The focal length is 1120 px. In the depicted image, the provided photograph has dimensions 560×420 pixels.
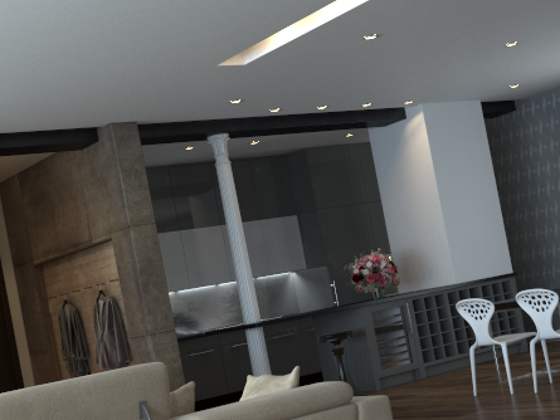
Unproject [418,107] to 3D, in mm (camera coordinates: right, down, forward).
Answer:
(1558, -1148, 12610)

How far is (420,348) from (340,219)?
2.96 m

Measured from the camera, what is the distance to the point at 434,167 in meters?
12.5

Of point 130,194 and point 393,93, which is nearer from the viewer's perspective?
point 130,194

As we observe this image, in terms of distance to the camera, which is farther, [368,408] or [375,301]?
[375,301]

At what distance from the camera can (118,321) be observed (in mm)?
10749

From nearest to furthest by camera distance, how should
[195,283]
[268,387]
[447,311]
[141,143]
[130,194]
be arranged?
[268,387], [130,194], [141,143], [447,311], [195,283]

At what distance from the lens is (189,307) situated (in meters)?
13.9

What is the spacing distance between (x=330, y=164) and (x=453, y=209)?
2471 mm

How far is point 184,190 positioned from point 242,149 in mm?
910

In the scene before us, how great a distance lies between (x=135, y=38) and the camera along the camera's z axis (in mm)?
7531

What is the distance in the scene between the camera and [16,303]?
41.3 feet

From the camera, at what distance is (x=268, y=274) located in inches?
561

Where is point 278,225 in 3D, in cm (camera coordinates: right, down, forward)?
(-1, 21, 1447)

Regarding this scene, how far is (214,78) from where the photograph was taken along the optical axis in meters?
9.24

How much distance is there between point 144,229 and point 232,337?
3330 mm

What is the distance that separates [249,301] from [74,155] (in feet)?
7.41

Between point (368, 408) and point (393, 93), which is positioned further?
point (393, 93)

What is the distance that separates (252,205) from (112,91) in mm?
5446

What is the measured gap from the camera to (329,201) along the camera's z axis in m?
14.5

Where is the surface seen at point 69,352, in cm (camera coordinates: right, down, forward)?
(-221, 150, 1173)

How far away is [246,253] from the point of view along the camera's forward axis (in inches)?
449

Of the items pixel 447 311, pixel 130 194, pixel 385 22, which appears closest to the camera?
pixel 385 22
